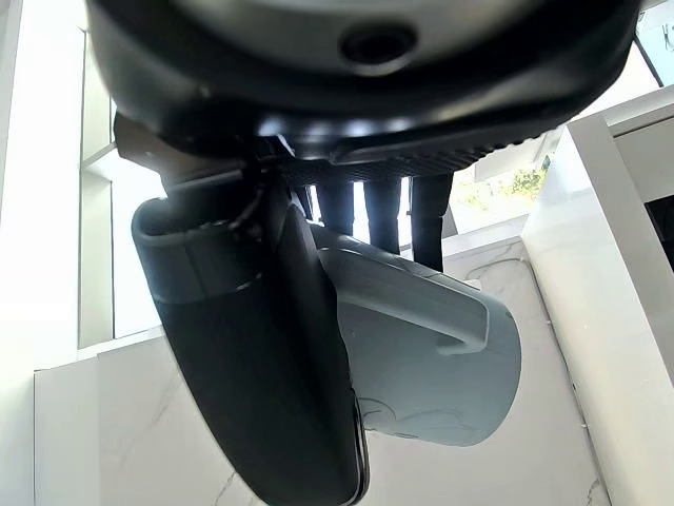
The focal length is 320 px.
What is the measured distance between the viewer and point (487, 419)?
0.106 metres

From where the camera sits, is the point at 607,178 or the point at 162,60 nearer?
the point at 162,60

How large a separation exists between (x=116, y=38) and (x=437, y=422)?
0.120 metres

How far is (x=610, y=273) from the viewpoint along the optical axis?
382 mm

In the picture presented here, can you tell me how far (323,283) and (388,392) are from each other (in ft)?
0.149

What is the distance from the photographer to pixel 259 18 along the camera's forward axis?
4.1 cm

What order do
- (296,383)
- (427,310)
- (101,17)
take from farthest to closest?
(427,310) → (296,383) → (101,17)

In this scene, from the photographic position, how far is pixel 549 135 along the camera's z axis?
0.587 m

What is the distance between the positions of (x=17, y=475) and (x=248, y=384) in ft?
5.532

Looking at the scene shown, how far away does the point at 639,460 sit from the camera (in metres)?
0.430

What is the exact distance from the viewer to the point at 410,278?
0.090 m

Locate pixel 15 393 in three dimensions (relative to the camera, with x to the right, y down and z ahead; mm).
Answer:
(-1202, 473, 1150)

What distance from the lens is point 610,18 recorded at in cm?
4.3

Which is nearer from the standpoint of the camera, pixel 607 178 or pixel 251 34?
pixel 251 34

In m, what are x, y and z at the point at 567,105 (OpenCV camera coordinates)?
(0.037, -0.026, 0.051)

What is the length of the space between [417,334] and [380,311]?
1.5 centimetres

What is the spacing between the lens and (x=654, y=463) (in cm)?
38.9

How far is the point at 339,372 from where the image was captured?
7.3cm

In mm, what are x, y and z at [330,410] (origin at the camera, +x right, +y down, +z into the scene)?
(-2, 31, 68)

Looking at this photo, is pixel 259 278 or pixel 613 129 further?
pixel 613 129

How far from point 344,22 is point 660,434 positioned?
53.4cm

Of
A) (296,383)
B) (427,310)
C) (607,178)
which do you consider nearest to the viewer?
(296,383)
